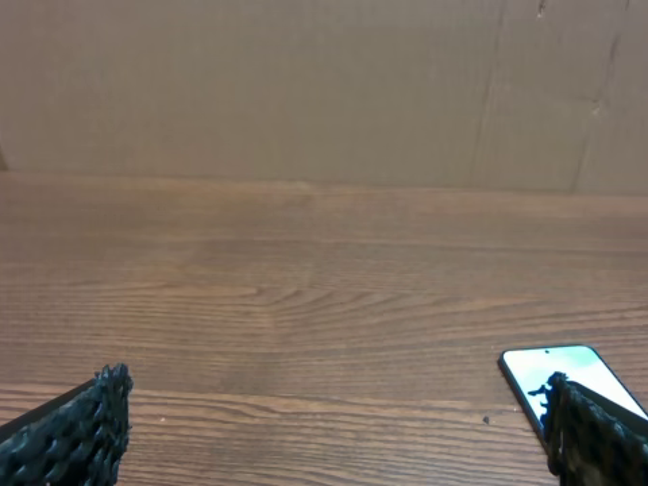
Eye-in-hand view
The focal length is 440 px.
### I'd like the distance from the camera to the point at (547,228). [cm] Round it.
51 centimetres.

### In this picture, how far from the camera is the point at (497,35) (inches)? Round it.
Maybe 20 inches.

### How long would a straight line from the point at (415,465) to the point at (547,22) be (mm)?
512 millimetres

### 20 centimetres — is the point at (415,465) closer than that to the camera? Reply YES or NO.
NO

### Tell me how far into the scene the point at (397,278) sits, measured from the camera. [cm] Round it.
I'd estimate 42 centimetres.

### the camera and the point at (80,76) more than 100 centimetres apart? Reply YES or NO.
NO

